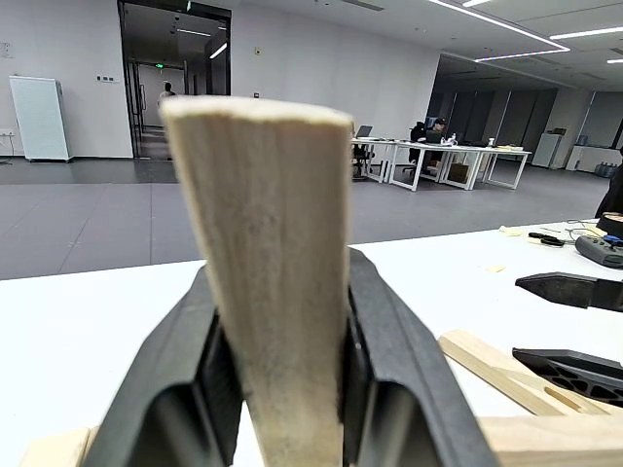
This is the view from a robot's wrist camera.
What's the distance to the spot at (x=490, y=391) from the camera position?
The depth of the spot at (x=490, y=391) is 273 mm.
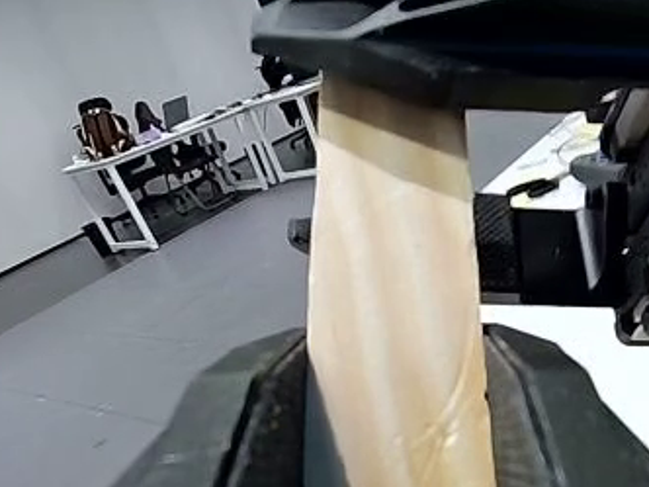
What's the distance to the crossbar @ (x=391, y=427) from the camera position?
The depth of the crossbar @ (x=391, y=427) is 84 mm.
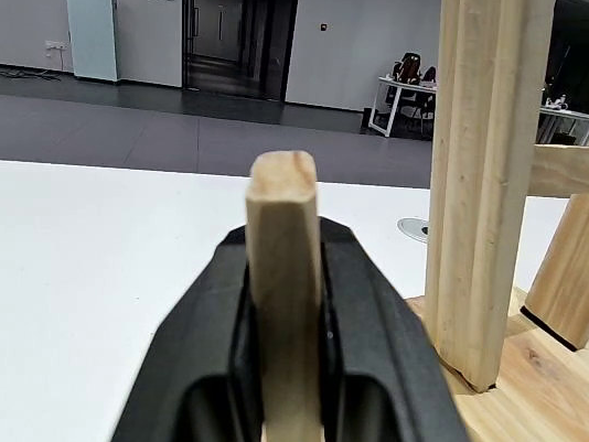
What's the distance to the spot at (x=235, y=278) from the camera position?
The depth of the spot at (x=235, y=278) is 69 mm.
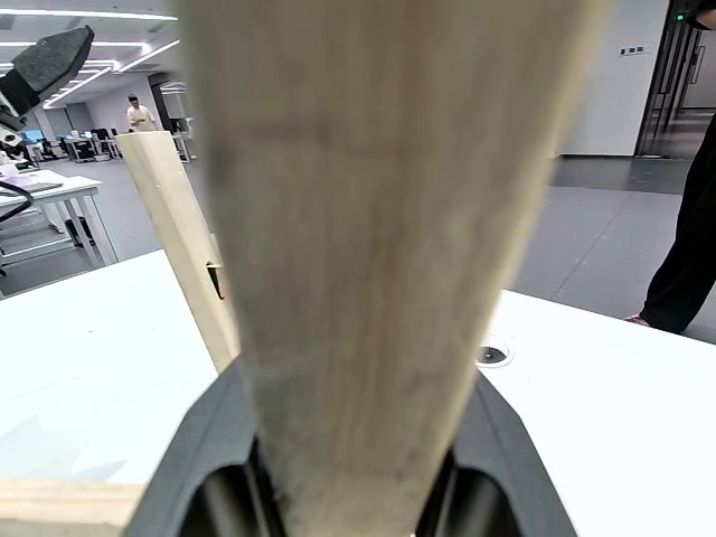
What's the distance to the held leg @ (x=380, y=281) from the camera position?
The depth of the held leg @ (x=380, y=281) is 44 mm.
